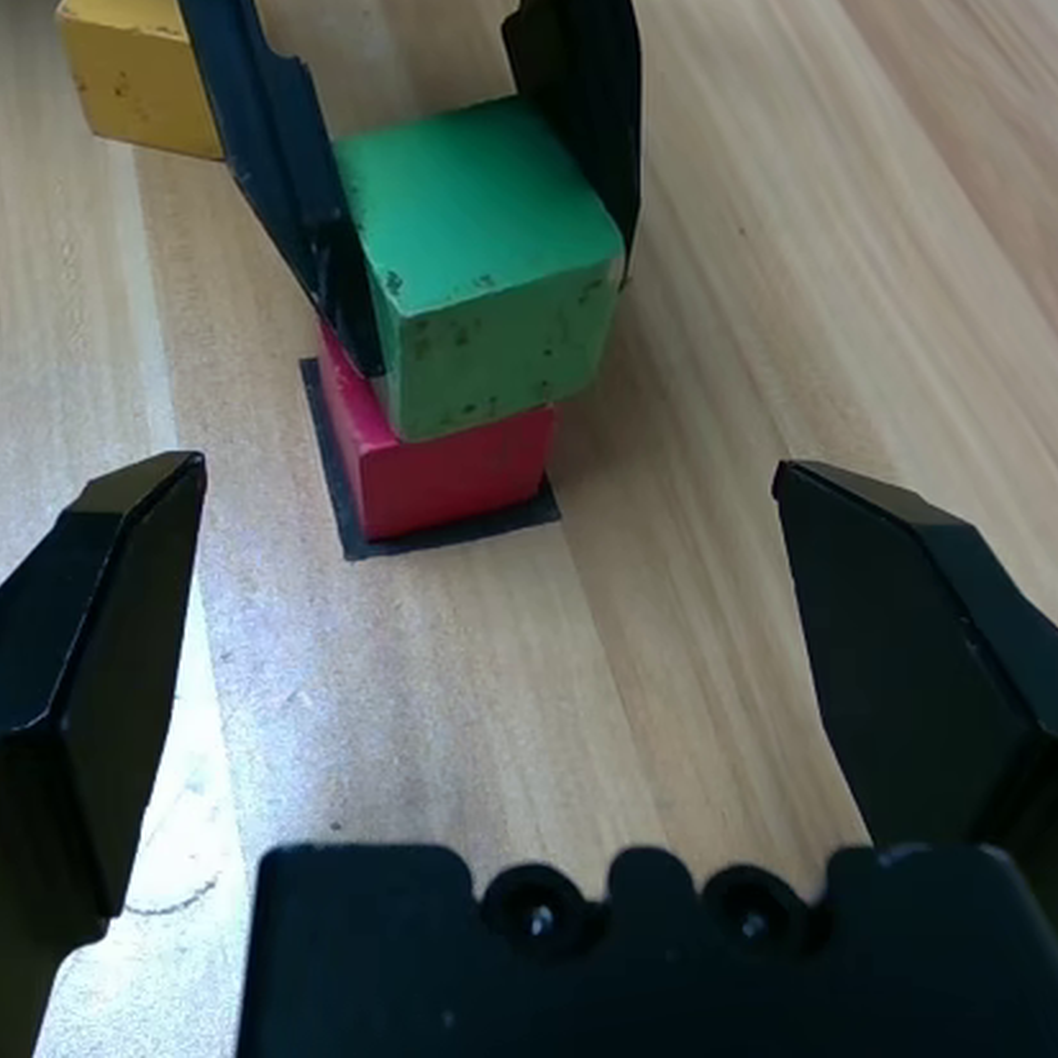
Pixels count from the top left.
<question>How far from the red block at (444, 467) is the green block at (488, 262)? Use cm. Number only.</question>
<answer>5.4</answer>
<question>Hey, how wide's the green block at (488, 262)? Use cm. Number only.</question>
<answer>4.3</answer>
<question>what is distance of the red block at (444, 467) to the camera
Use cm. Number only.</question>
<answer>20.8</answer>
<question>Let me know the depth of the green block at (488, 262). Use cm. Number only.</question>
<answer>16.7</answer>
